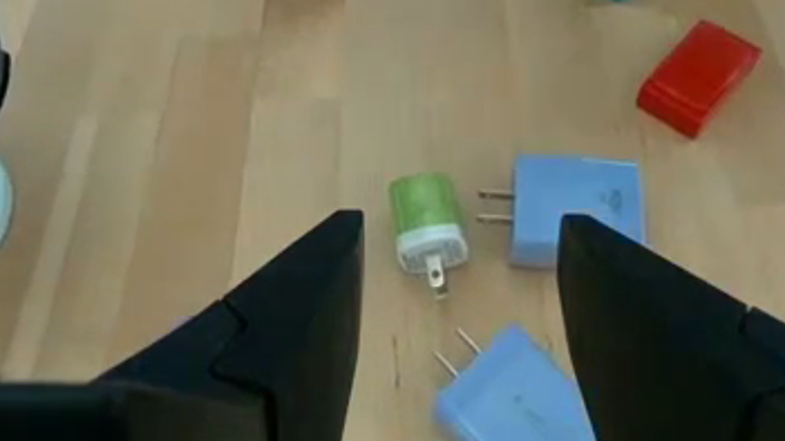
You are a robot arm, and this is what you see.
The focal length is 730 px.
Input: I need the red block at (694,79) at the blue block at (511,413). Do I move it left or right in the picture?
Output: Left.
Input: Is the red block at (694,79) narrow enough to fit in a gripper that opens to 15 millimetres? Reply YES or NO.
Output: NO.
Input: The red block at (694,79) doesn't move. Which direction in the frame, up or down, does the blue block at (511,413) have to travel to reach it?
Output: Up.
